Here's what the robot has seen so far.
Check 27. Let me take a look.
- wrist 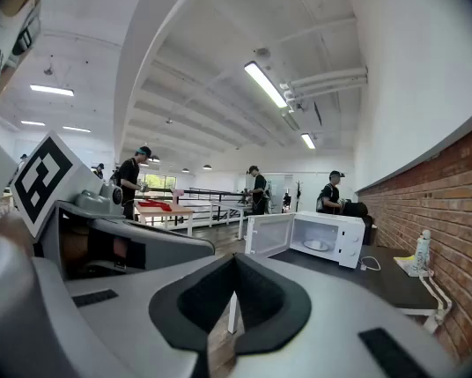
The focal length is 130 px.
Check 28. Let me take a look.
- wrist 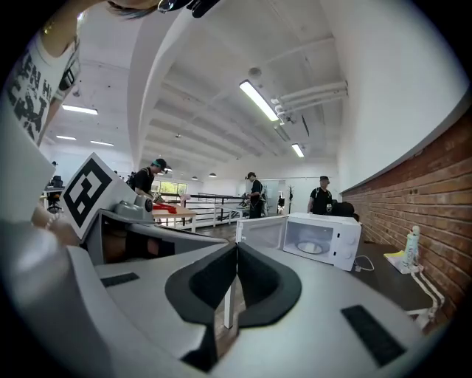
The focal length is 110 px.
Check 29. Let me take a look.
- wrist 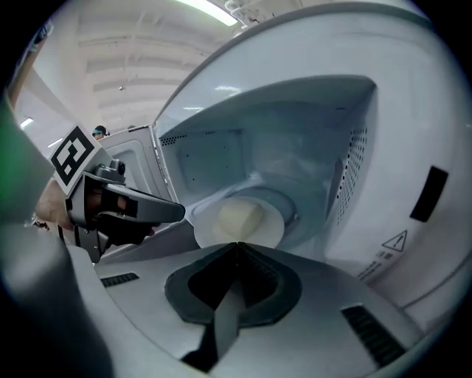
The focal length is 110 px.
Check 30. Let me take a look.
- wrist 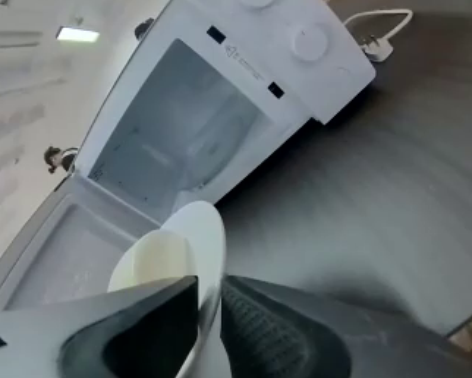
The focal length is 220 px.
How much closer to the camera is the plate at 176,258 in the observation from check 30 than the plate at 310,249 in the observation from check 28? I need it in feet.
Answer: 1.4 feet
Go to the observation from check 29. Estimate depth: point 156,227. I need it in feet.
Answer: roughly 0.8 feet
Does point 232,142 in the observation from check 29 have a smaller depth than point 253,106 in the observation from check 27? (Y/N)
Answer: Y
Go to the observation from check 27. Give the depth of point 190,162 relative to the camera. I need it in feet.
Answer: roughly 18.6 feet
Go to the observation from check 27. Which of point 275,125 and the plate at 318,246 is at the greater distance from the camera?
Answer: point 275,125
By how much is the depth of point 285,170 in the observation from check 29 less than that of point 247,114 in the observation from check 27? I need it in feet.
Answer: 10.6 feet
